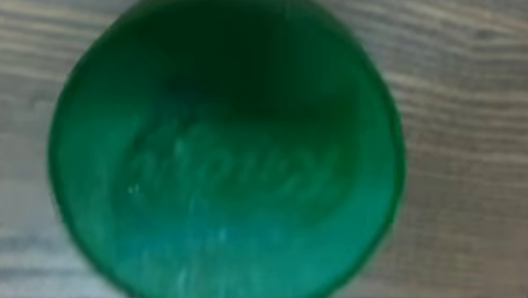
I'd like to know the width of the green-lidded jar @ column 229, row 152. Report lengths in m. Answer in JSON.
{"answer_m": 0.065}

